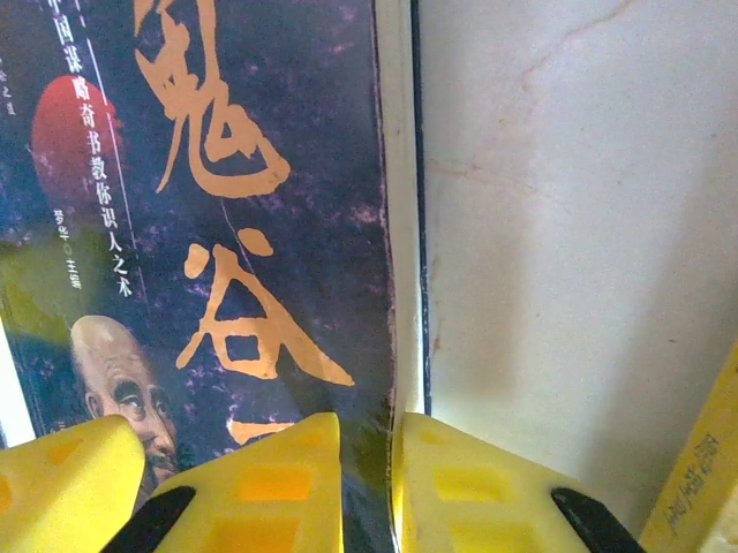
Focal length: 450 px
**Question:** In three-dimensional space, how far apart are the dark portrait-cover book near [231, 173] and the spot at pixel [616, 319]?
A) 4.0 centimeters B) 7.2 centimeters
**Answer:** B

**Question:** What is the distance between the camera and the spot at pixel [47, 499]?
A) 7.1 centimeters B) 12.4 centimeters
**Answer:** A

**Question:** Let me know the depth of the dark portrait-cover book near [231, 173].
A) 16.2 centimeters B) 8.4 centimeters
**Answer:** B

